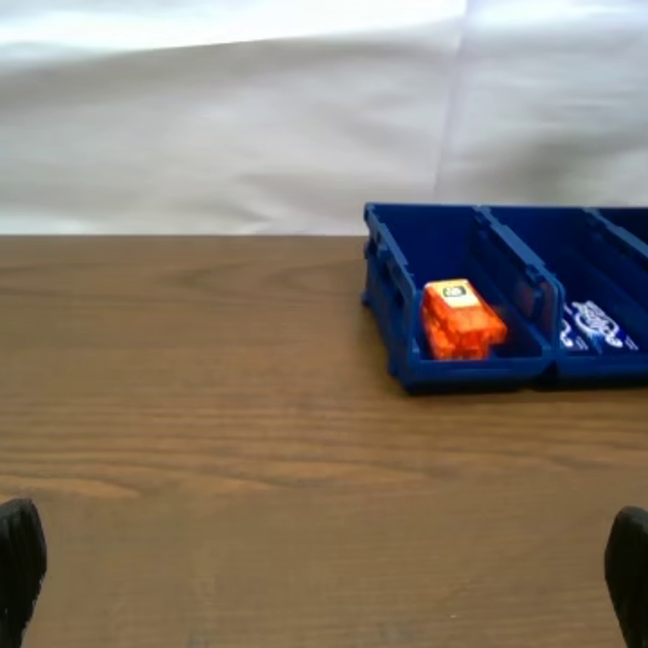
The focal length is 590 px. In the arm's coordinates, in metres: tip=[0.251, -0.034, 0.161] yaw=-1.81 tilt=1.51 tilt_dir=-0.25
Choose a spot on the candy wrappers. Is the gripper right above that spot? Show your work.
Candy wrappers: at (461, 315)
Spot straight below the gripper: below the picture
Gap right in the picture ≈ 0.093 m
Gap up in the picture ≈ 0.291 m
Picture right, in the arm's axes = (cos(yaw), sin(yaw)) = (cos(-1.81), sin(-1.81)) = (-0.237, -0.972)
Picture up, in the arm's axes = (-sin(yaw), cos(yaw)) = (0.972, -0.237)
Move = gap right × picture right + gap up × picture up = 0.093 × (-0.237, -0.972) + 0.291 × (0.972, -0.237) = (0.261, -0.159) m
New position = tip + move = (0.251, -0.034) + (0.261, -0.159) = (0.512, -0.193) m
Distance to move = √(0.261² + (-0.159)²) = 0.306 m
Lined up (within 0.02 m)? 0.306 ≥ 0.02, so no
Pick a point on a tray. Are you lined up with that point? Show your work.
Tray: at (470, 375)
Spot straight below the gripper: below the picture
Gap right in the picture ≈ 0.096 m
Gap up in the picture ≈ 0.252 m
Picture right, in the arm's axes = (cos(yaw), sin(yaw)) = (cos(-1.81), sin(-1.81)) = (-0.237, -0.972)
Picture up, in the arm's axes = (-sin(yaw), cos(yaw)) = (0.972, -0.237)
Move = gap right × picture right + gap up × picture up = 0.096 × (-0.237, -0.972) + 0.252 × (0.972, -0.237) = (0.222, -0.153) m
New position = tip + move = (0.251, -0.034) + (0.222, -0.153) = (0.473, -0.187) m
Distance to move = √(0.222² + (-0.153)²) = 0.270 m
Lined up (within 0.02 m)? 0.270 ≥ 0.02, so no
